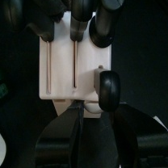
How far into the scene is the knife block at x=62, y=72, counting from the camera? 11.8 cm
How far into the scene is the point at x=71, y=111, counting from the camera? 10.4 cm
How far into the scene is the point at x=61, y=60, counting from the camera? 11.8 cm
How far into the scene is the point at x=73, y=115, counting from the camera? 9.9 cm
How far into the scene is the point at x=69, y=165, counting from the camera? 7.1 cm
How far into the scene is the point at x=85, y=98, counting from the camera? 11.8 cm
